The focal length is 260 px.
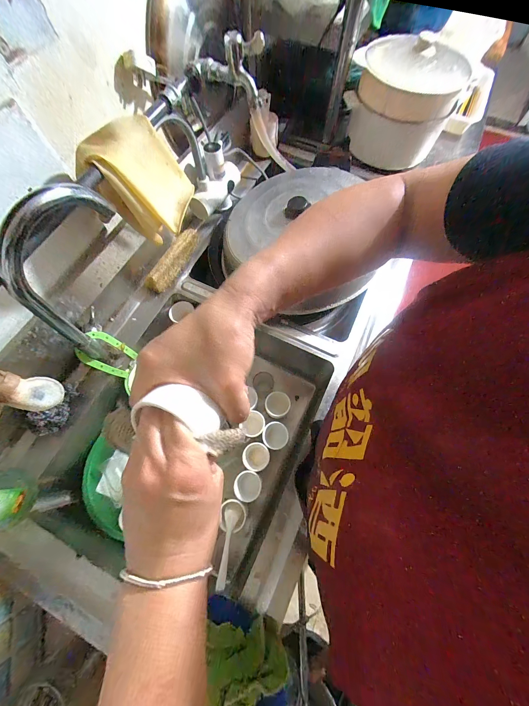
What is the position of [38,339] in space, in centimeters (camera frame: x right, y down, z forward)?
(-40.3, -2.4, 46.4)

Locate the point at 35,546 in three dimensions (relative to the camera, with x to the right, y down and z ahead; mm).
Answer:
(-391, 328, 443)

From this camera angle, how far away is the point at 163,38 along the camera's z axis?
487 mm

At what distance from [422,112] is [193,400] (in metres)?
0.82

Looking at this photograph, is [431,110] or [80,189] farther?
[431,110]

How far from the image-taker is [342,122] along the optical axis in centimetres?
74.6

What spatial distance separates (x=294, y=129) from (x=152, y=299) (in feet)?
2.03

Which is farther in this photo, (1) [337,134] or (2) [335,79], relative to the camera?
(1) [337,134]

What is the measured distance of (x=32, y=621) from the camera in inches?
16.84

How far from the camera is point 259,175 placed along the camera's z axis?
2.436 feet

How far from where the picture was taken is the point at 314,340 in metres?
0.56

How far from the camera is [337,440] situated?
246 millimetres

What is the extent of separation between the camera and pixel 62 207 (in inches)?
13.22

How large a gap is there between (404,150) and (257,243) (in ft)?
1.62

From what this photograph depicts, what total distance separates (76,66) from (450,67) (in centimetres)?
82.8

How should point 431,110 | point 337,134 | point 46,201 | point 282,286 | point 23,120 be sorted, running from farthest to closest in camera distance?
point 337,134, point 431,110, point 23,120, point 46,201, point 282,286

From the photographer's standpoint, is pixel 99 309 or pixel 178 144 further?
pixel 178 144

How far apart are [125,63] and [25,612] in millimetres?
933

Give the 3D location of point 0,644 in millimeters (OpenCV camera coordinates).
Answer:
(-395, 435, 389)

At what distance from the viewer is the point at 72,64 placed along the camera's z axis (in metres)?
0.39

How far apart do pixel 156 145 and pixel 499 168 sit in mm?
452

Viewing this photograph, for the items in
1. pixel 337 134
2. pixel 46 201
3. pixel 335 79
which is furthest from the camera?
pixel 337 134

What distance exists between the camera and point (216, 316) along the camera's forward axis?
0.19 metres
